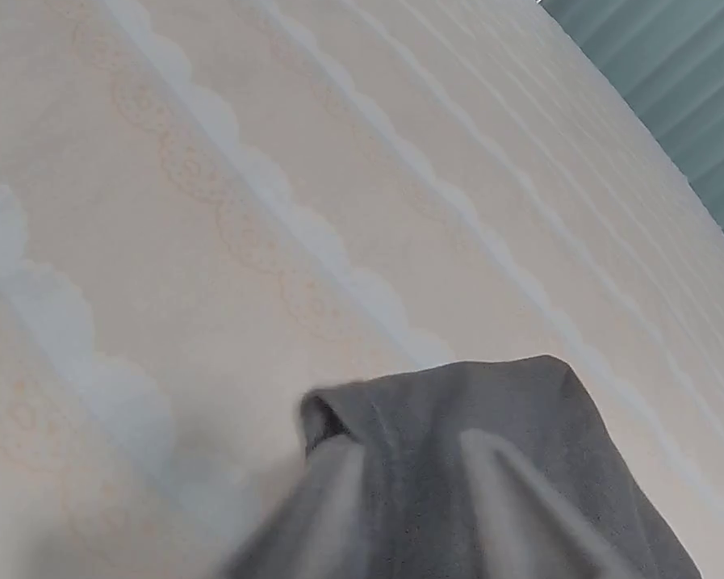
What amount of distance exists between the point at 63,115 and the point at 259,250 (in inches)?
2.85

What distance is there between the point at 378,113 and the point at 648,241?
32.3 cm

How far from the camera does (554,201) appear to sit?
0.257 m

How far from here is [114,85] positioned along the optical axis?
0.383ft

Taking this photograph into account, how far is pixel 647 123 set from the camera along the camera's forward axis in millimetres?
1064

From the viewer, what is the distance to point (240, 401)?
103 millimetres

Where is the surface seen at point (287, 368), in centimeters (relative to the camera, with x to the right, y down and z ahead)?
(-2.0, 2.1, 11.3)

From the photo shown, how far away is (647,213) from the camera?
15.89 inches

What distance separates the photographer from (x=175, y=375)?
3.81 inches

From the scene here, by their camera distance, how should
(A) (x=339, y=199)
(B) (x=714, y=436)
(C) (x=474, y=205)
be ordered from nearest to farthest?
(A) (x=339, y=199) < (C) (x=474, y=205) < (B) (x=714, y=436)

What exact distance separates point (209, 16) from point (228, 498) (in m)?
0.179

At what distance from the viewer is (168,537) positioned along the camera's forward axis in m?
0.081

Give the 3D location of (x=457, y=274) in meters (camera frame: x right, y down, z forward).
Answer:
(0.039, -0.006, 0.167)

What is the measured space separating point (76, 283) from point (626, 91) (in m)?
1.439

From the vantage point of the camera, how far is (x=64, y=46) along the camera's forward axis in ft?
0.363

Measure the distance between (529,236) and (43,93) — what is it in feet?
0.726

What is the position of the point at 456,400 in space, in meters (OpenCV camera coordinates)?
(0.029, 0.035, 0.128)

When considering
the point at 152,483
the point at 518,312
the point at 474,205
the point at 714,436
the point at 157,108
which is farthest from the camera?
the point at 714,436

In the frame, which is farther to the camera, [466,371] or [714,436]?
[714,436]

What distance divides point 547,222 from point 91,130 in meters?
0.233

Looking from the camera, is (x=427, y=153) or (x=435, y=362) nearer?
(x=435, y=362)

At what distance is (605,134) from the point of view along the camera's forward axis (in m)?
0.470

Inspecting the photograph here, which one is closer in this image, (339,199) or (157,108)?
(157,108)
